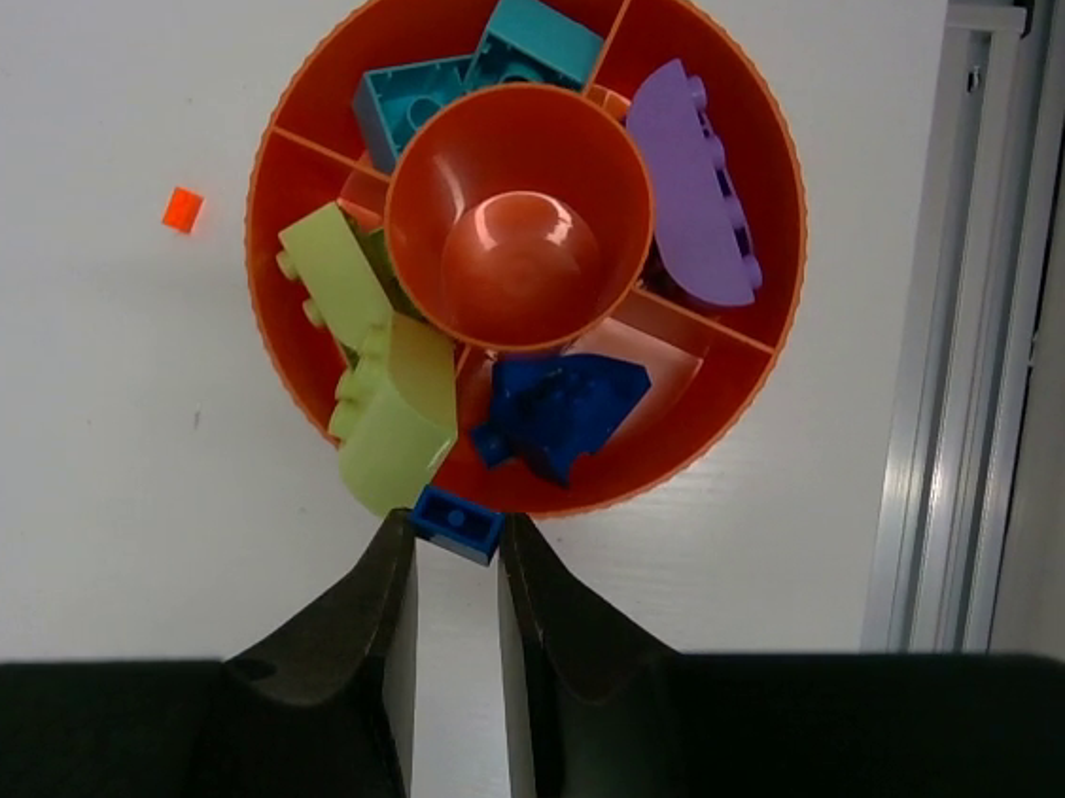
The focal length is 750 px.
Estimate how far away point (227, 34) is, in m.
0.292
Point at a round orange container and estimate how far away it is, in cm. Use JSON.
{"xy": [710, 364], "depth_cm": 23.8}
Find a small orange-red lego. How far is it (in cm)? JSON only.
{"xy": [184, 203], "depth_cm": 28.8}
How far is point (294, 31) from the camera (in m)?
0.290
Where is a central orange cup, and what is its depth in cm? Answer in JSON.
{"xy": [521, 197], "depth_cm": 25.4}
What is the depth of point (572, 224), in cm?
25.4
